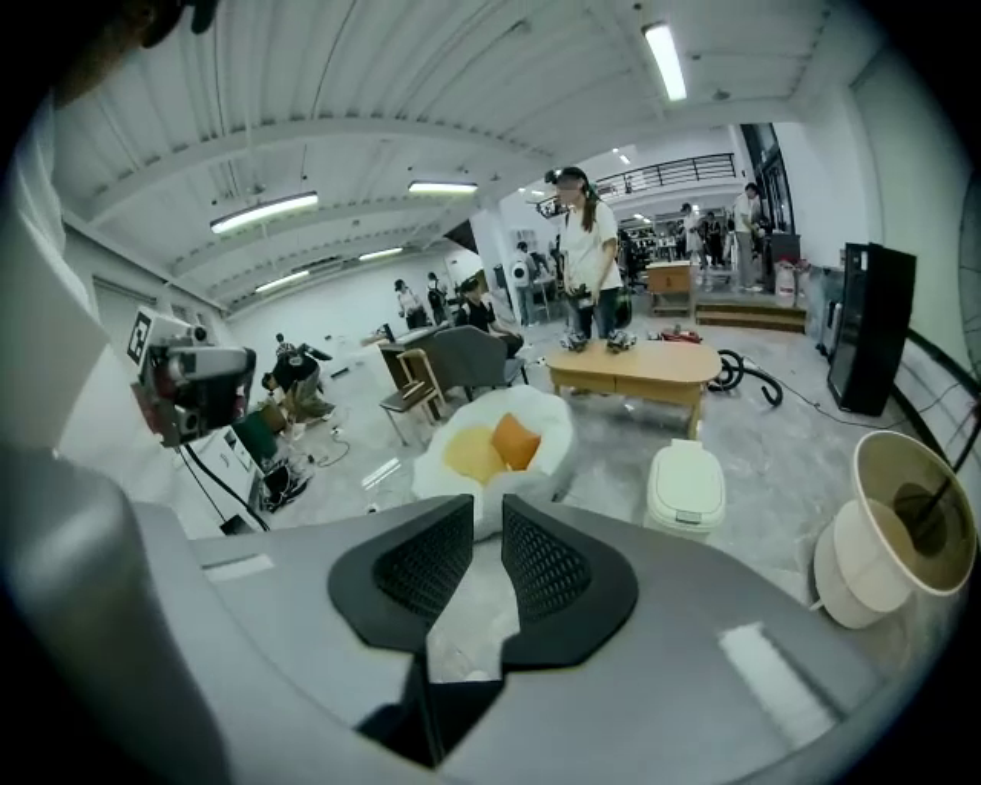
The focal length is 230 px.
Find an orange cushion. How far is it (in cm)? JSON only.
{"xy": [512, 440], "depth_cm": 104.2}
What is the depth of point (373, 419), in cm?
249.3
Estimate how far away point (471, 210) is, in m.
4.348
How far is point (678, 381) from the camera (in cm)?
83.9
